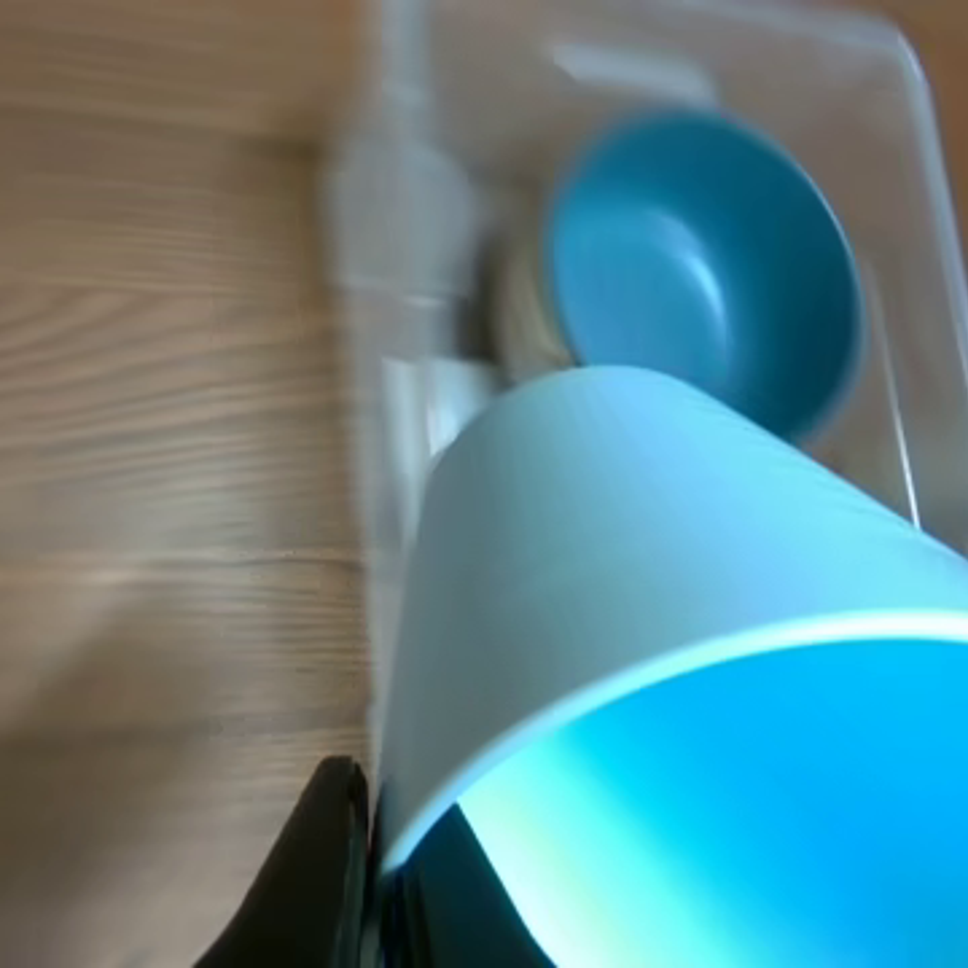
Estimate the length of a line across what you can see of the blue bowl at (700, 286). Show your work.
Real size ≈ 15.5 cm
Edge pixels: (553, 203), (859, 316)
Size in pixels = √((859 − 553)² + (316 − 203)²) = 326 px
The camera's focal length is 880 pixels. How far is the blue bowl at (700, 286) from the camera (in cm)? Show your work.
Distance from the camera = focal length × real size / size in pixels = 880 × 15.5 / 326 = 41.8 cm
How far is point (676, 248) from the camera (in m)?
0.459
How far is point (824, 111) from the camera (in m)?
0.446
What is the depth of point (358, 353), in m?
0.434
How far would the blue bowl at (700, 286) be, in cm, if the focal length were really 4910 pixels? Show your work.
Distance from the camera = focal length × real size / size in pixels = 4910 × 15.5 / 326 = 233.5 cm
